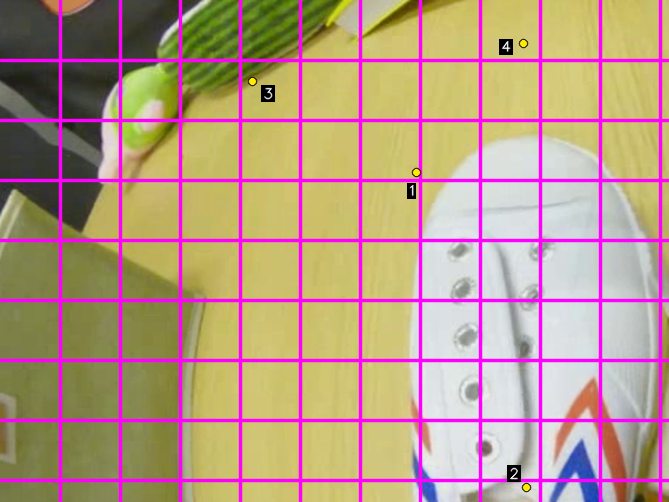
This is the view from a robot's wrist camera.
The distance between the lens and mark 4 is 28.4 centimetres.
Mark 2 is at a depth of 11.2 centimetres.
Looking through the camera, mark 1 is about 26.8 centimetres away.
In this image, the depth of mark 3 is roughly 58.9 centimetres.
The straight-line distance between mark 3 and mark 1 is 41.6 centimetres.
